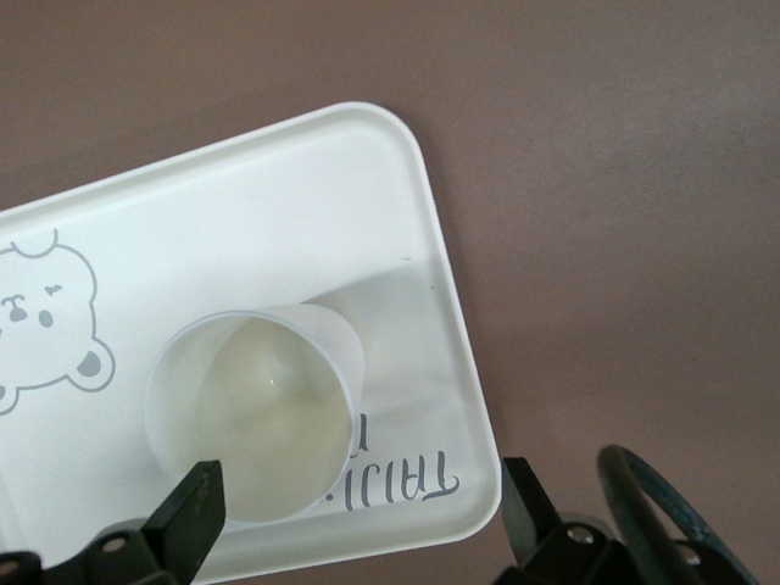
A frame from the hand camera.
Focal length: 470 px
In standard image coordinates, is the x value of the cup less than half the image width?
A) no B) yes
B
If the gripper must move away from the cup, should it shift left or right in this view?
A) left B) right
B
